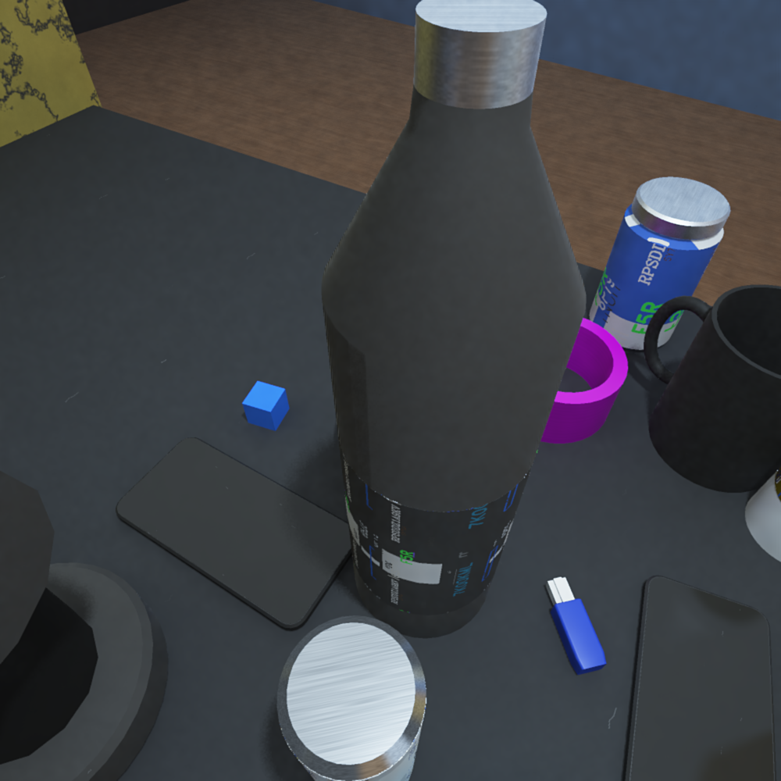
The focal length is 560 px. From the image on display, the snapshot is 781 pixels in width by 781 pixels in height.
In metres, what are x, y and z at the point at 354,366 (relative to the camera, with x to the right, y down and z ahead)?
(-0.011, -0.007, 0.177)

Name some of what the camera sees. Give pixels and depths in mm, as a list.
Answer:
- cube (265,405): 423 mm
- jar (658,256): 419 mm

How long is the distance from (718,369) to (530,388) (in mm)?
237

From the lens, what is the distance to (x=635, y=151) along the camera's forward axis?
2238 mm

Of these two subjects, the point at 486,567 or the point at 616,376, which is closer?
the point at 486,567

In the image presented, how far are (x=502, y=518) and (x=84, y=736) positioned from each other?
9.01 inches

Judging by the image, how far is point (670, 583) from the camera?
0.35 m

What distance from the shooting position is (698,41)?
7.955ft

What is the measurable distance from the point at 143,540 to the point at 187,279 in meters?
0.28

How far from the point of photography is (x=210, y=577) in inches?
13.94

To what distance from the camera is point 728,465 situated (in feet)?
1.25

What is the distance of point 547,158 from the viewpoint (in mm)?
2197

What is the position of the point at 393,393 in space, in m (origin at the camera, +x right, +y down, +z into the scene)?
(0.001, 0.001, 0.173)

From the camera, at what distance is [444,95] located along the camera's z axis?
5.20 inches

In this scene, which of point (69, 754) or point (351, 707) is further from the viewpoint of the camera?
point (69, 754)

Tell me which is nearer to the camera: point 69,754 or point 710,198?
point 69,754

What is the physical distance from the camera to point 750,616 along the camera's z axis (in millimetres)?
337

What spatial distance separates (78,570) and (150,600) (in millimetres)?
48
